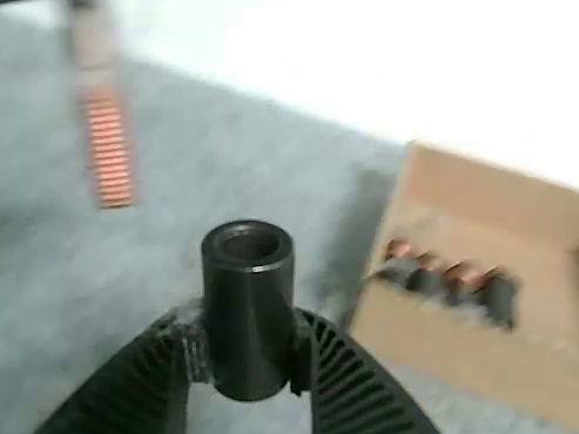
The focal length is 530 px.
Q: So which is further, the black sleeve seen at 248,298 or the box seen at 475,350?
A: the box
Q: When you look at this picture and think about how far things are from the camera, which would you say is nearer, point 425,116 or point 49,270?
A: point 49,270
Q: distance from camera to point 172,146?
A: 378 millimetres
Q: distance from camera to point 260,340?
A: 109 millimetres
